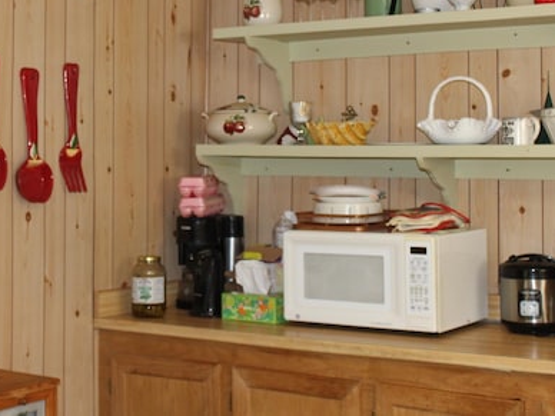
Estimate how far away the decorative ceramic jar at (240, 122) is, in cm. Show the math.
Edge pixels: (202, 115), (277, 116)
Real span ~ 24.9 cm
Span in the image = sqrt((277 - 202)**2 + (116 - 115)**2) = 75 px
Focal length ~ 1160 px
Depth = focal length * real span / span in the image = 1160 * 24.9 / 75 = 385.1 cm
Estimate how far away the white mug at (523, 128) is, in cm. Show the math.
Edge pixels: (499, 131), (540, 131)
Real span ~ 11.7 cm
Span in the image = 540 - 499 = 41 px
Depth = focal length * real span / span in the image = 1160 * 11.7 / 41 = 331.0 cm
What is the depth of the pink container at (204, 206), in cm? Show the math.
Edge pixels: (177, 207), (224, 206)
Real span ~ 15.8 cm
Span in the image = sqrt((224 - 177)**2 + (207 - 206)**2) = 47 px
Depth = focal length * real span / span in the image = 1160 * 15.8 / 47 = 390.0 cm
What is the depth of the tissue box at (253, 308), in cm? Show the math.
Edge pixels: (221, 305), (283, 310)
Real span ~ 19.4 cm
Span in the image = sqrt((283 - 221)**2 + (310 - 305)**2) = 62 px
Depth = focal length * real span / span in the image = 1160 * 19.4 / 62 = 363.0 cm
